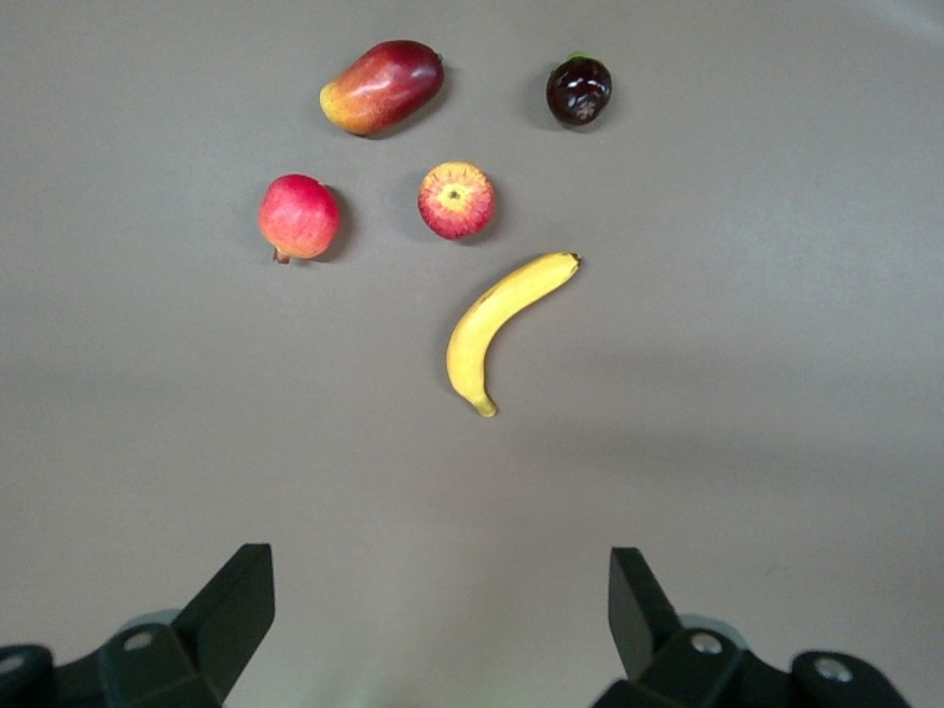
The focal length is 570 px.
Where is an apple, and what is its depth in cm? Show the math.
Position in the image: (457, 192)
Edge pixels: (444, 163), (468, 235)
Apparent size = √((468 − 444)² + (235 − 163)²) = 76 px
Real size ≈ 7.0 cm
Distance from the camera = focal length × real size / apparent size = 570 × 7.0 / 76 = 52.5 cm
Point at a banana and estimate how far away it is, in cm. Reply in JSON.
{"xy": [549, 272], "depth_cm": 56.7}
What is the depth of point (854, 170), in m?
0.57
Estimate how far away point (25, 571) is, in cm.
68.1
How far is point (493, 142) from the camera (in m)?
0.58
